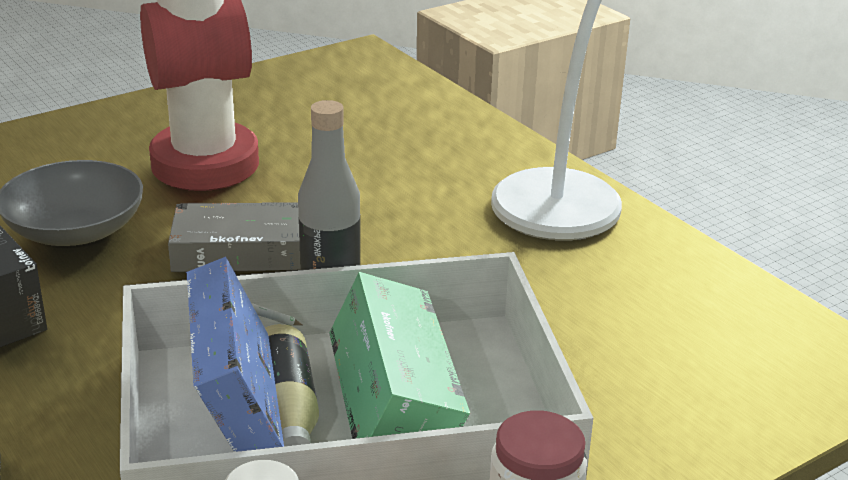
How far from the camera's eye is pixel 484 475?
103.5cm

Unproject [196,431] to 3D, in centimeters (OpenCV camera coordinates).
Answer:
(-20.2, 17.0, 111.0)

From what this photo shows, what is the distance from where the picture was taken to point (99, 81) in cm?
360.8

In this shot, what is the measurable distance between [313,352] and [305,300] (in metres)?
0.051

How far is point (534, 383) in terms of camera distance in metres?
1.178

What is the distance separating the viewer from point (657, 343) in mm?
1243

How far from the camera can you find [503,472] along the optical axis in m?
0.905

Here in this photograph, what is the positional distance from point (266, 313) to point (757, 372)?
0.474 meters

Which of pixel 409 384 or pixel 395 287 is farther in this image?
pixel 395 287

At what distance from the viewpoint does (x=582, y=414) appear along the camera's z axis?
1.029m

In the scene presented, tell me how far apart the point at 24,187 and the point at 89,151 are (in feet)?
0.512

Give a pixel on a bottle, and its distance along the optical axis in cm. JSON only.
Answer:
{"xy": [328, 196], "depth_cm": 117.8}

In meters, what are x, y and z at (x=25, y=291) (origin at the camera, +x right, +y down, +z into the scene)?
(-0.385, 0.050, 1.205)

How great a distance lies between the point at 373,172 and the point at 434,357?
0.489m

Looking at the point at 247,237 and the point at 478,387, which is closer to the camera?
the point at 478,387

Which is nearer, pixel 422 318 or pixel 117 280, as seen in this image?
pixel 422 318

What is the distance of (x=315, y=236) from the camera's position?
1198 mm

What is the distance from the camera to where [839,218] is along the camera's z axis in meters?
3.023
